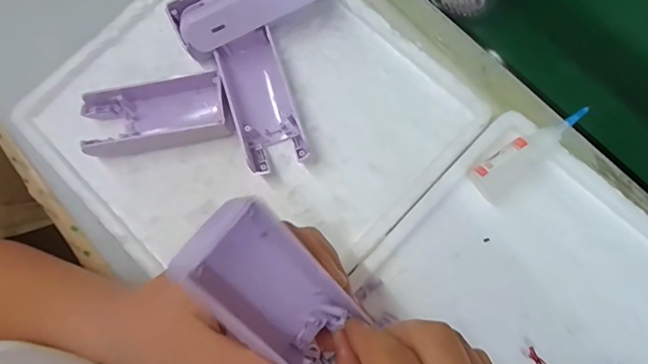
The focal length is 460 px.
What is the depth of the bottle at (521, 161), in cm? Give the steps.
Edges: (480, 193), (586, 106)
Real span ≈ 9.4 cm
Span in pixels = √((586 − 480)² + (193 − 106)²) = 137 px
Distance = focal length × real span / span in pixels = 460 × 9.4 / 137 = 31.6 cm
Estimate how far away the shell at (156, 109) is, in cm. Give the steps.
Edges: (80, 142), (230, 115)
Real span ≈ 11.3 cm
Span in pixels = √((230 − 80)² + (142 − 115)²) = 152 px
Distance = focal length × real span / span in pixels = 460 × 11.3 / 152 = 34.2 cm
